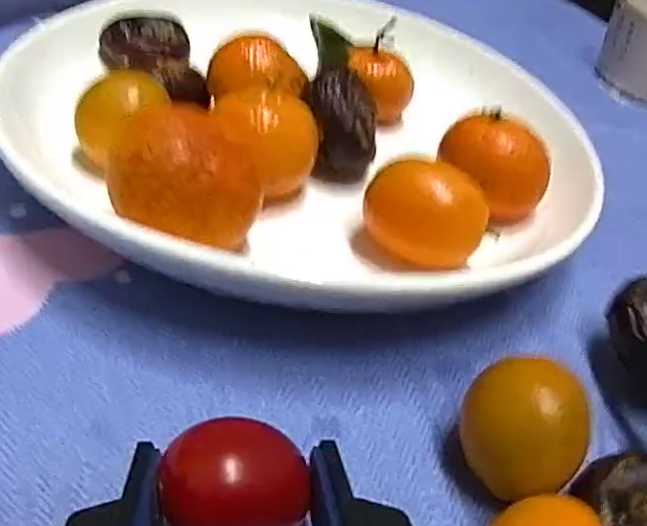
1. Would you say the surface at (424, 57) is behind the surface at (583, 443), depth-wise, from the camera's view?
Yes
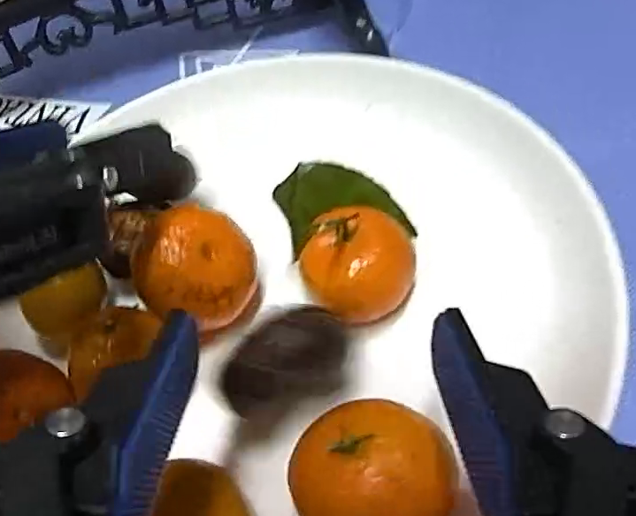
2. Would you say the surface at (387, 349) is behind the surface at (98, 29), depth-wise, from the camera's view?
No
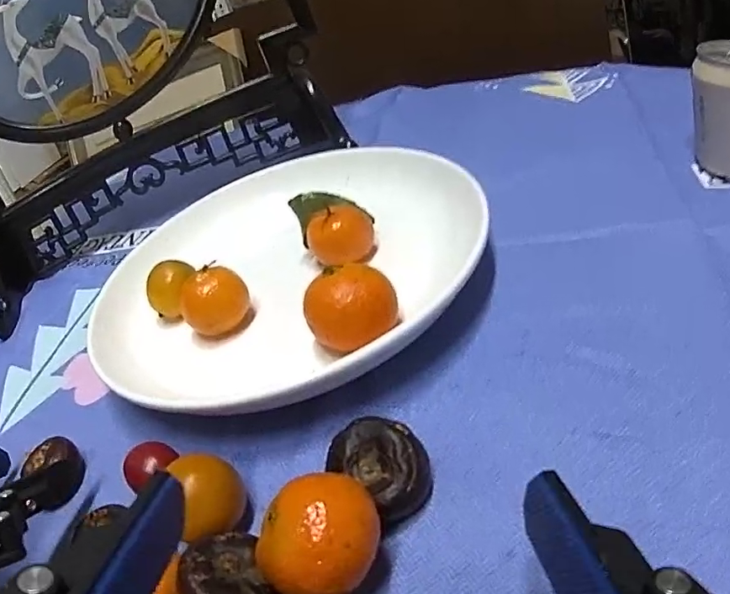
3. Would you say the surface at (426, 122) is behind the surface at (357, 452), depth-wise, from the camera's view?
Yes
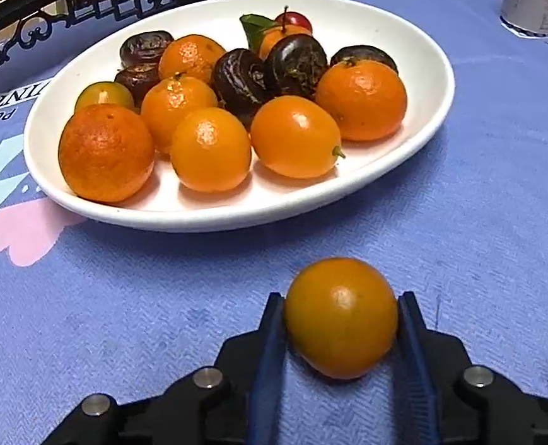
4. Would you say the surface at (470, 94) is behind the surface at (150, 357), depth-wise, from the camera's view?
Yes
